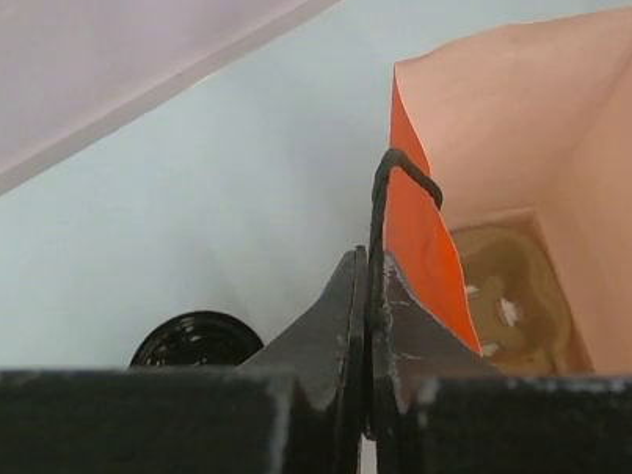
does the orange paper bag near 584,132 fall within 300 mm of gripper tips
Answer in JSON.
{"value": true}
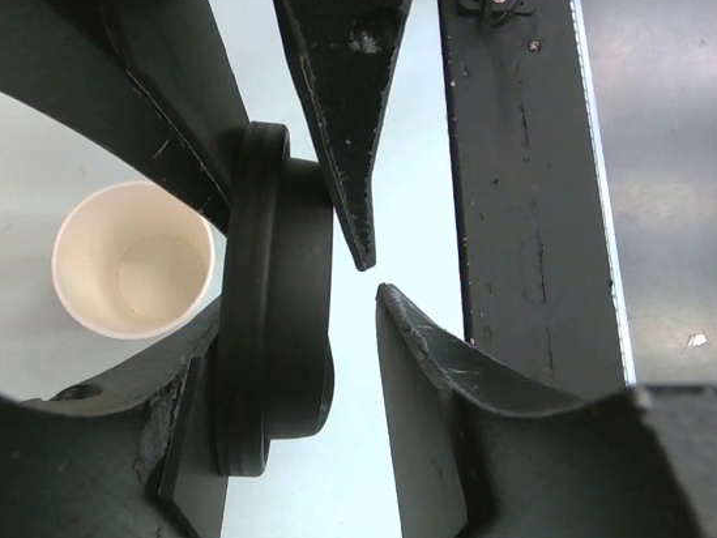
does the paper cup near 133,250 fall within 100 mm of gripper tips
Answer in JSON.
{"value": false}
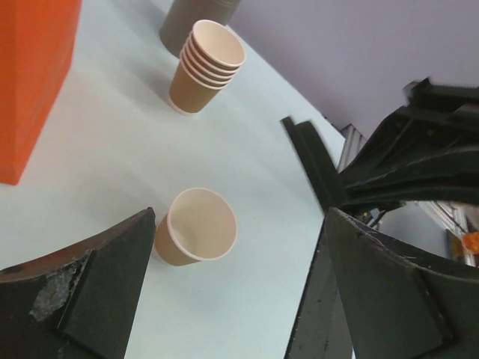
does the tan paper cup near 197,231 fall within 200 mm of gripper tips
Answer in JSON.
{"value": false}
